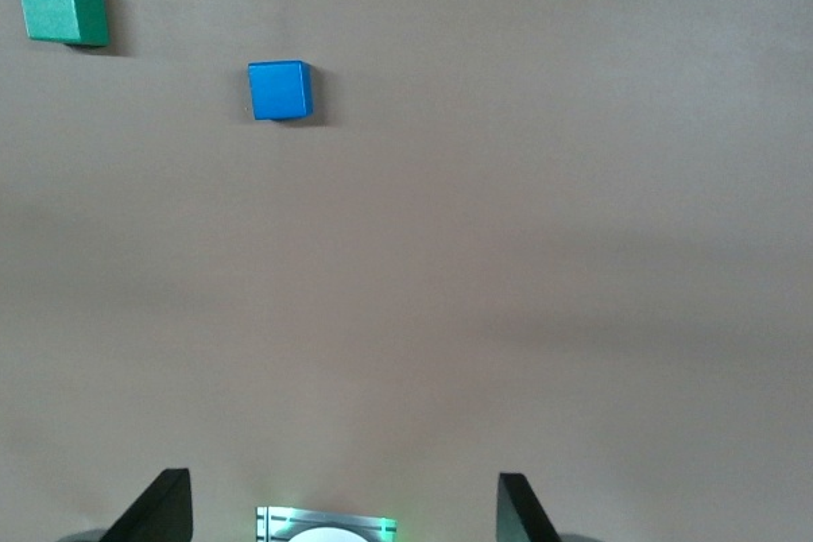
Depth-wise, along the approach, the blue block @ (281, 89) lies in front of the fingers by 342 mm.
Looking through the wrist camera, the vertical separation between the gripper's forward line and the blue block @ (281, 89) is 210 mm up.
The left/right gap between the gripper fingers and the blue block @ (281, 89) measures 81 mm left.
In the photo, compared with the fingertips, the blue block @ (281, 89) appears higher.
